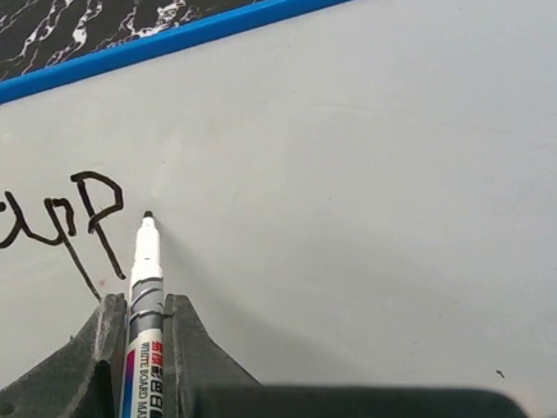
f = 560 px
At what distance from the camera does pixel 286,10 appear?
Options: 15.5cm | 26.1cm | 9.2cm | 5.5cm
15.5cm
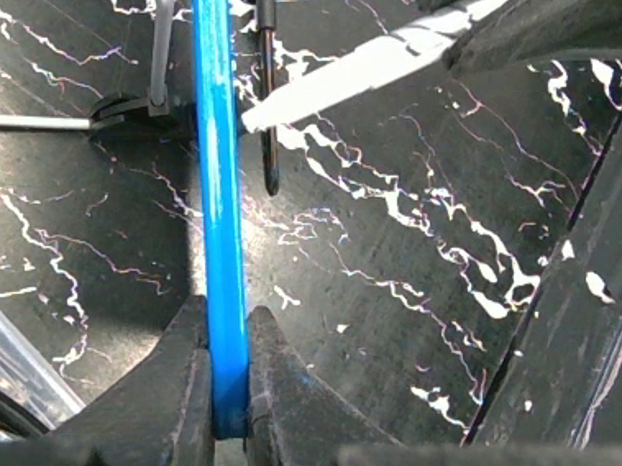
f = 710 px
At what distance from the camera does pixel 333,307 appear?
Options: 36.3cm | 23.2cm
36.3cm
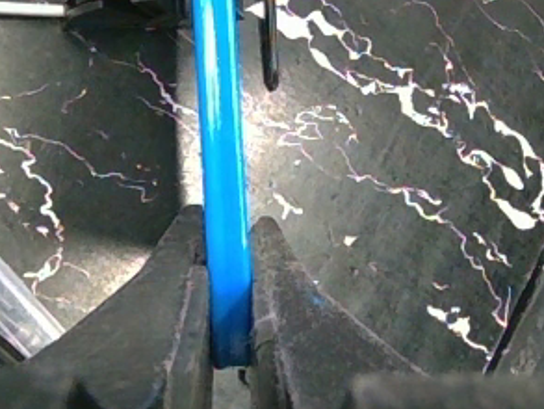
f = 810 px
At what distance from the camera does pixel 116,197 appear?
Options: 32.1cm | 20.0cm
32.1cm
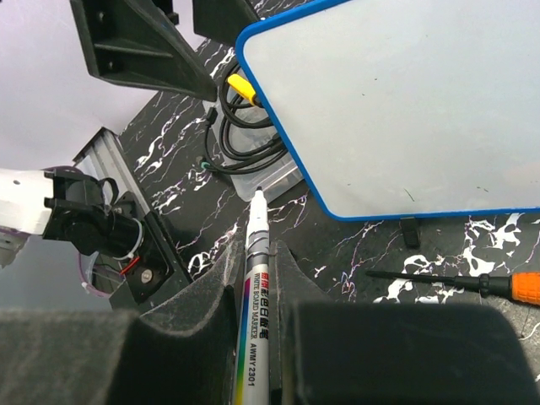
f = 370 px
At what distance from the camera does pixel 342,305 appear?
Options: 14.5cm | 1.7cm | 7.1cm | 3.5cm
3.5cm
